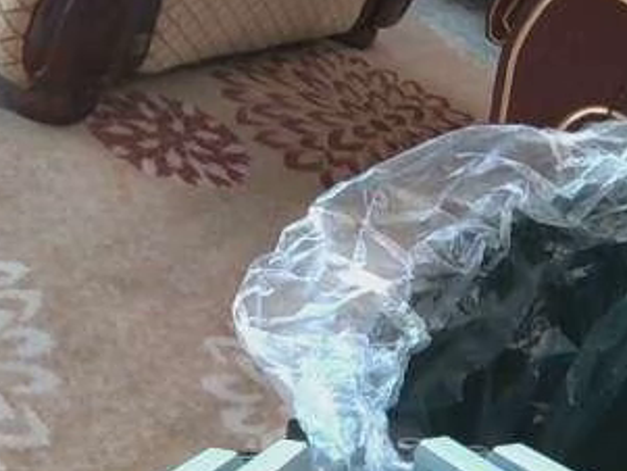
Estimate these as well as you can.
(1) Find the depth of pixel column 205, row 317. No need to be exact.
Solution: 81 cm
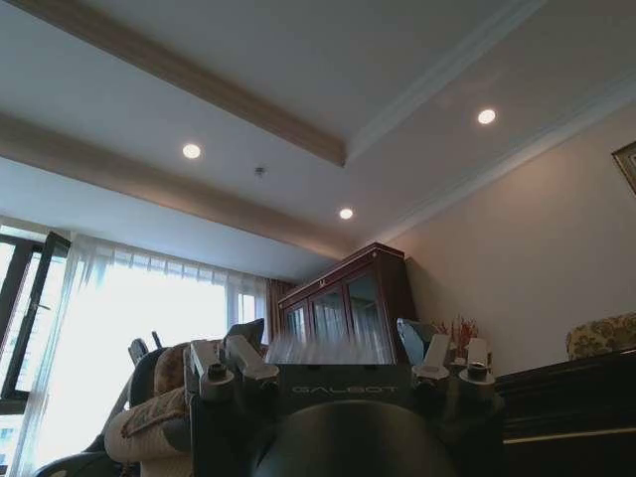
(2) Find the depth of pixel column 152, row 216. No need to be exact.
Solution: 331 cm
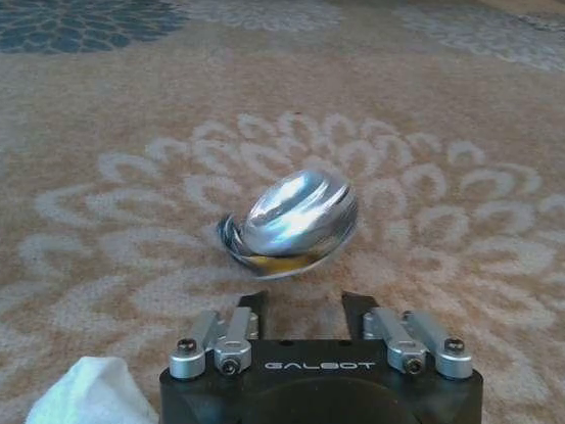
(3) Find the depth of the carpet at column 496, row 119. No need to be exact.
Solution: 46 cm
